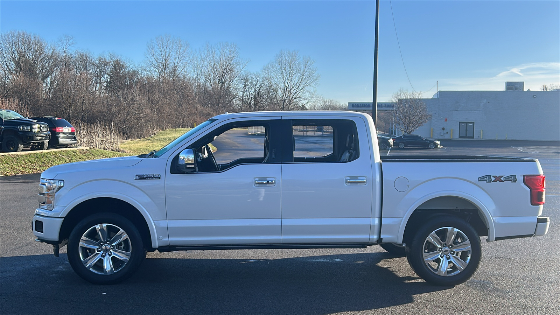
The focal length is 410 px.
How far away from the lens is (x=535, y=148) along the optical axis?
41.2m

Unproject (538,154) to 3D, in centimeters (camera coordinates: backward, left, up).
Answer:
(-3253, -2074, 27)

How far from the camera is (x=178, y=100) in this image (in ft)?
199

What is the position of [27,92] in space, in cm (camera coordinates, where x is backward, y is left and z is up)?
(-3991, 2479, 635)

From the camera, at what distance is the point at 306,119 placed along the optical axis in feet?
16.7

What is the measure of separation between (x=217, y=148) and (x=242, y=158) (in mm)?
1657

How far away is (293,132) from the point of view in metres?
5.08

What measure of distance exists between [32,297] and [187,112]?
5603cm

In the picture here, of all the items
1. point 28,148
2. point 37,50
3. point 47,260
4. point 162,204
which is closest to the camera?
point 162,204

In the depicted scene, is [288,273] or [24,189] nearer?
[288,273]

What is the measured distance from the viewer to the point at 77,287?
476 cm

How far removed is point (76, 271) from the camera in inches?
190

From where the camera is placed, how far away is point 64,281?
495cm

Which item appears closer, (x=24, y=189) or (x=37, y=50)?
(x=24, y=189)

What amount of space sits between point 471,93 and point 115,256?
58.7m

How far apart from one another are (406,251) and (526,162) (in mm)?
1827

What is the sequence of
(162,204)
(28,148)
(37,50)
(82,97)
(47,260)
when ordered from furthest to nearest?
(37,50) → (82,97) → (28,148) → (47,260) → (162,204)

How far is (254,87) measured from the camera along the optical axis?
235 feet

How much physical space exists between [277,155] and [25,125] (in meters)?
18.0

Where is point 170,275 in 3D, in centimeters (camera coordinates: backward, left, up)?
(-524, 141, -152)

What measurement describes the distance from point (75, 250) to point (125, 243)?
56cm

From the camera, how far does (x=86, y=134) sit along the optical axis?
25.0 m
